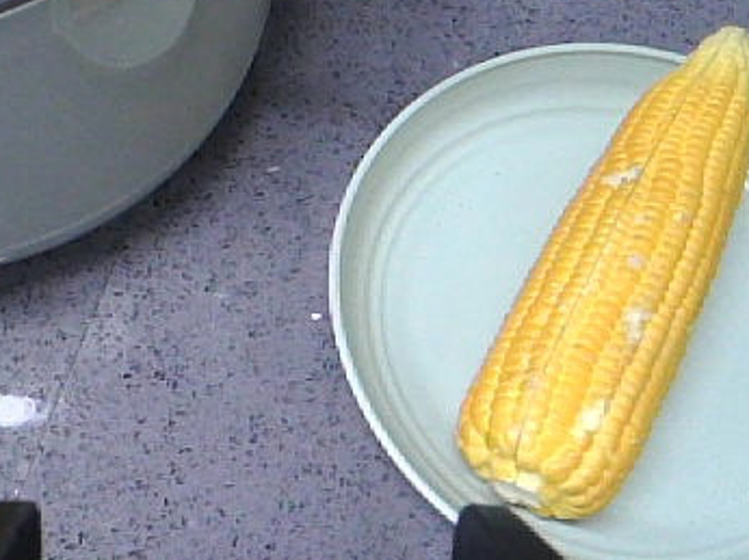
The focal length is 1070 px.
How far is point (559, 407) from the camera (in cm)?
30.9
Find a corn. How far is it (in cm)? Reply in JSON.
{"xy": [563, 401], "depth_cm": 31.0}
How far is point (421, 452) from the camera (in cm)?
33.4
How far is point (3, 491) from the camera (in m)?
0.34
